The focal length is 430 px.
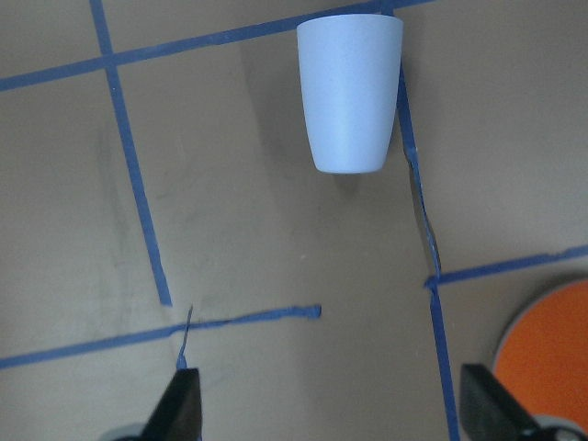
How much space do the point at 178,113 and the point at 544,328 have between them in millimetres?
366

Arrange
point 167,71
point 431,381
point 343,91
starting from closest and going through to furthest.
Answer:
point 343,91 < point 167,71 < point 431,381

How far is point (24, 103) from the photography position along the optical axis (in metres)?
0.365

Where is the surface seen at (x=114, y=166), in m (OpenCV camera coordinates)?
(-0.157, -0.048, 0.371)

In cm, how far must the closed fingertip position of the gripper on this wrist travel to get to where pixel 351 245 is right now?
22.4

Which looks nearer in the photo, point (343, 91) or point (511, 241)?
point (343, 91)

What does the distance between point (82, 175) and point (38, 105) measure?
0.070 m

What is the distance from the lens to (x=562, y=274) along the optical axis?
1.237ft

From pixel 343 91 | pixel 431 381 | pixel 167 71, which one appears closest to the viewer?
pixel 343 91

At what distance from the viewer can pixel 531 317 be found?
368mm

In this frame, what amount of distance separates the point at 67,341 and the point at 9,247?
0.099m

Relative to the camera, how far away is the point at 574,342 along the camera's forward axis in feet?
1.212

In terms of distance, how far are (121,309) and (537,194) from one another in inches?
15.07

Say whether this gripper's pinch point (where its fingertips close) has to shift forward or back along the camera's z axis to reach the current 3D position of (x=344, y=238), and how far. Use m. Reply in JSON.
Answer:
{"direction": "forward", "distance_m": 0.217}

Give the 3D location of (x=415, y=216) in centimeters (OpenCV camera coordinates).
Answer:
(10.6, -0.5, 37.5)

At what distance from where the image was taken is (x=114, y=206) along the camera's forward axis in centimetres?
37.5

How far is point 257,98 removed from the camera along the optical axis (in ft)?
1.197

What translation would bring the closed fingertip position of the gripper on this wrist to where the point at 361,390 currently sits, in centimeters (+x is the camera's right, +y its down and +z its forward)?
(4.9, 9.7, 23.1)

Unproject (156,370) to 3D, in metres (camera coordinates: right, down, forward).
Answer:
(-0.127, 0.136, 0.390)

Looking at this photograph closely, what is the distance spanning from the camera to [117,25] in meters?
0.359

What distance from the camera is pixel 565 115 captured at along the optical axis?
14.35 inches

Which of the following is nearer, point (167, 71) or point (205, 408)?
point (167, 71)

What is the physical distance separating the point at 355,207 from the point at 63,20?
29.4 cm

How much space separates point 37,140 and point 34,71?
0.191ft

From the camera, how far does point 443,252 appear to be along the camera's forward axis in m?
0.377

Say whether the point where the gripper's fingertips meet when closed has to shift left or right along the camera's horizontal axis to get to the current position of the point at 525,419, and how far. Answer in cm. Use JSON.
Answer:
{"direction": "right", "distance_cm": 4.8}
